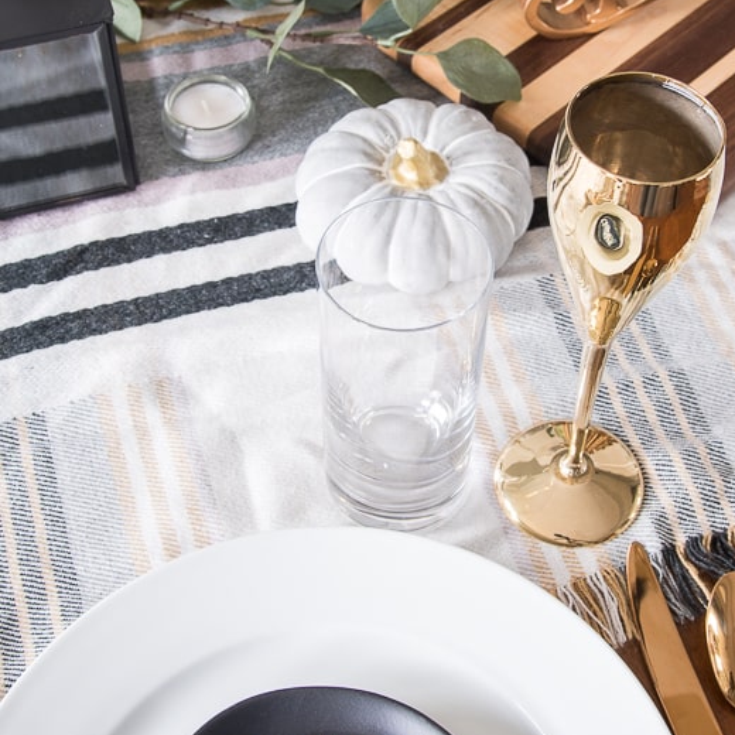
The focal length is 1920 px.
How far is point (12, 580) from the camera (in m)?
0.804
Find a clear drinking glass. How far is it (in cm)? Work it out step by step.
Location: (400, 355)
Edge pixels: (395, 527), (406, 195)
Apparent size = sqrt((406 - 395)^2 + (527 - 195)^2) = 332 px
Actual size ≈ 14.4 cm
Distance = focal length * actual size / apparent size = 1920 * 14.4 / 332 = 83.3 cm
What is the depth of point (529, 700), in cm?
72.8
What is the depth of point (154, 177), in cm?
95.5
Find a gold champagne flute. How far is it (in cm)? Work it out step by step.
Location: (611, 272)
Edge pixels: (556, 540), (655, 78)
Apparent size = sqrt((655 - 556)^2 + (540 - 78)^2) = 472 px
Actual size ≈ 18.4 cm
Distance = focal length * actual size / apparent size = 1920 * 18.4 / 472 = 74.8 cm
